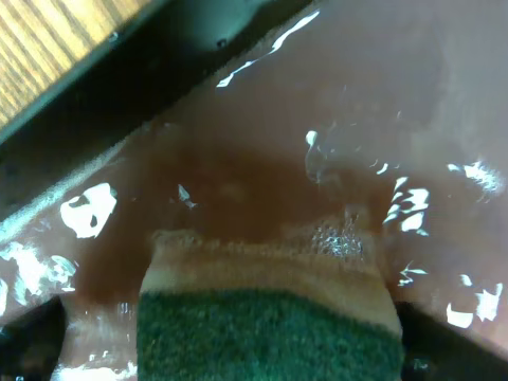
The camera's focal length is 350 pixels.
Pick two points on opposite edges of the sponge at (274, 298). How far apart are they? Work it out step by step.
True size: about 5.7 cm
Edges: (139, 298), (392, 298)
Size in the image = 392 - 139 = 253 px
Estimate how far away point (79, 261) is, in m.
0.093
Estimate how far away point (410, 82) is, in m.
0.075
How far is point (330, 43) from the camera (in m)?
0.073
